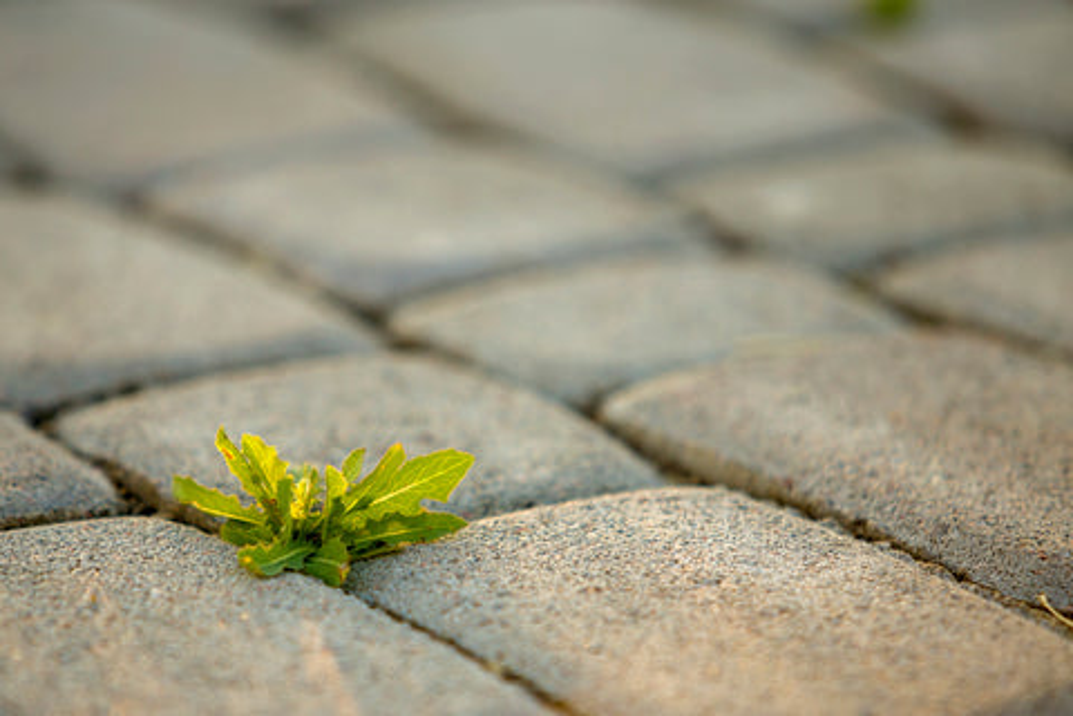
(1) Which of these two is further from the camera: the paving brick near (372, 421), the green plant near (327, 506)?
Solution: The paving brick.
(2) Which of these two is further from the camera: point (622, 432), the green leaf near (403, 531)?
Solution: Point (622, 432).
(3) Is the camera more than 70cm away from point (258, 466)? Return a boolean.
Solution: False
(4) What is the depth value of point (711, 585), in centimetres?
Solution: 37.9cm.
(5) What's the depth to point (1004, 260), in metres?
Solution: 0.597m.
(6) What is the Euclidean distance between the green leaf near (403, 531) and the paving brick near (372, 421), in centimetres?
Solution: 7.8cm.
